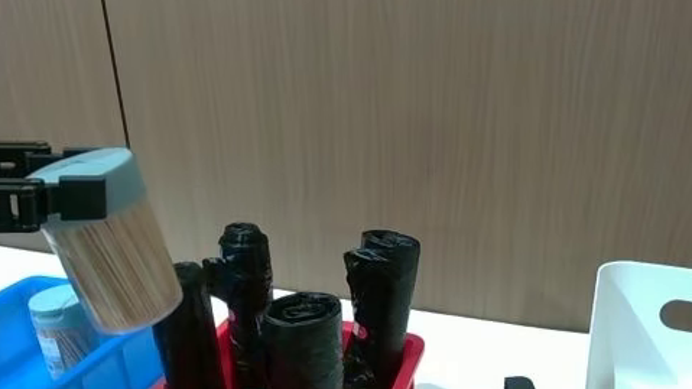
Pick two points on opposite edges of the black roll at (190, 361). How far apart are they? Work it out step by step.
Real size ~ 3.8 cm
Edges: (162, 364), (219, 359)
Apparent size = sqrt((219 - 162)**2 + (364 - 359)**2) = 57 px
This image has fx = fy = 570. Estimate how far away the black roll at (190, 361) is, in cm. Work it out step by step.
Distance from the camera = focal length * real size / apparent size = 570 * 3.8 / 57 = 38.0 cm
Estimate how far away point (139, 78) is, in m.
0.67
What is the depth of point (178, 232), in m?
0.73
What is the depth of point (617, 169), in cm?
54.0
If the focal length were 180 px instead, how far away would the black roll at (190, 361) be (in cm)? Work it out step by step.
Distance from the camera = focal length * real size / apparent size = 180 * 3.8 / 57 = 12.0 cm
